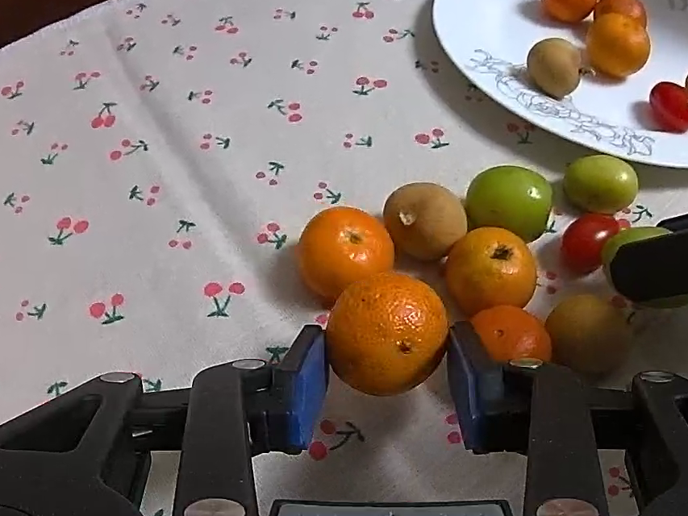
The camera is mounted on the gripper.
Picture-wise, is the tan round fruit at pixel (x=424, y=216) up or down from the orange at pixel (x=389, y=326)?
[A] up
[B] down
A
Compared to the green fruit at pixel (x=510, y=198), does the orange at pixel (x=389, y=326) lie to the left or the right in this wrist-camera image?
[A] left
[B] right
A
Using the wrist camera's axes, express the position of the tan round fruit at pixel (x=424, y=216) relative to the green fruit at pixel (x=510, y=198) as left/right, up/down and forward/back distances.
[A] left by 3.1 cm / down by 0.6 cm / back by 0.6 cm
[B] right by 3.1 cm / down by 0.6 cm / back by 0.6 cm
A
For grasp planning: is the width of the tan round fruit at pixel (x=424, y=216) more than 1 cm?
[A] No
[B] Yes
B
